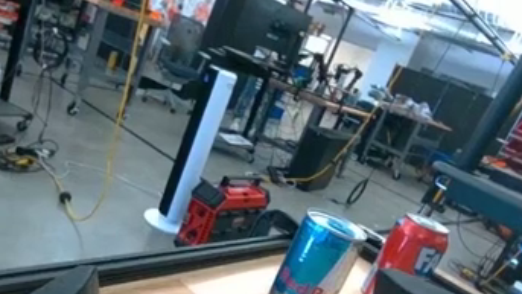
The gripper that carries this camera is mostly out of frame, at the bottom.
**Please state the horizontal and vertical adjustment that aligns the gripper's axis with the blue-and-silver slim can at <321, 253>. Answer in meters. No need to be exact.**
The gripper should go 0.09 meters right and 0.11 meters down.

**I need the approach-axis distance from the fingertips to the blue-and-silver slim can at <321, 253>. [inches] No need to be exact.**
About 10 inches along the axis.

